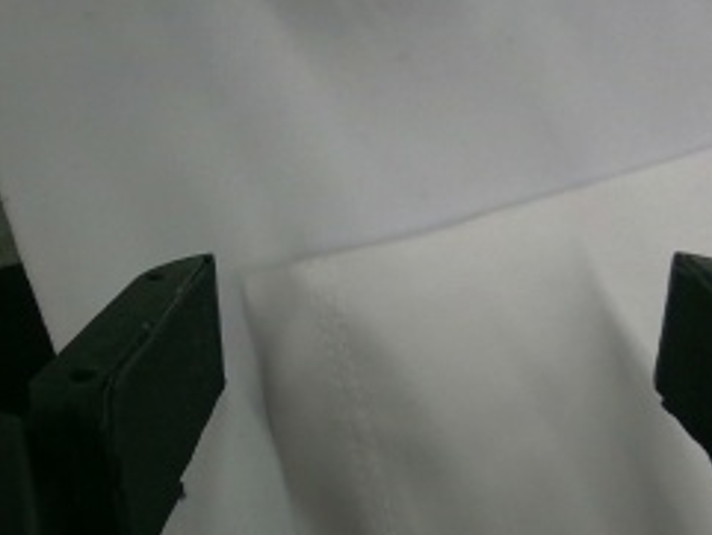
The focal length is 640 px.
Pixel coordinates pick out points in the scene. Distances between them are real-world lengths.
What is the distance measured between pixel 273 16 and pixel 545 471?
10.9 cm

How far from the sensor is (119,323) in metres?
0.076

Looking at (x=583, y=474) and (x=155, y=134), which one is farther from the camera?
(x=155, y=134)

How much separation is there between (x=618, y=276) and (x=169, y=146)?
93mm

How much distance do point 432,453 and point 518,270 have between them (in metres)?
0.037

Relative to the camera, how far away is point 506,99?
0.437ft

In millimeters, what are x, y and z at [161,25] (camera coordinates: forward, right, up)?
(143, -43, 54)

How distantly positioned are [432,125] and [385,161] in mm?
13

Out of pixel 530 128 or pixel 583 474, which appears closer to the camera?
pixel 583 474

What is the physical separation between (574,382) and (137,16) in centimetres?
12.1

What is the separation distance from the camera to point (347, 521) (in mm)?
109

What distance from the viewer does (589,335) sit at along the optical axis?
0.116m

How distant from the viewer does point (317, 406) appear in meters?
0.115

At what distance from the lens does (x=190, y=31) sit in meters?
0.142

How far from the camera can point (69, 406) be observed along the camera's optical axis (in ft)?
0.207

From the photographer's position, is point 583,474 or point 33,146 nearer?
point 583,474

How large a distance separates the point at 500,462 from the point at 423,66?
0.268 ft

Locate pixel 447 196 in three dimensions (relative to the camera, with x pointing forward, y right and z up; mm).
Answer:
(127, 18, 14)

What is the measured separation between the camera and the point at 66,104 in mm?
138

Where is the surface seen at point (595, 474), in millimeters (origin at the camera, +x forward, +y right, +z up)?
(109, 41, -35)

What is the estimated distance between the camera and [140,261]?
0.126 meters
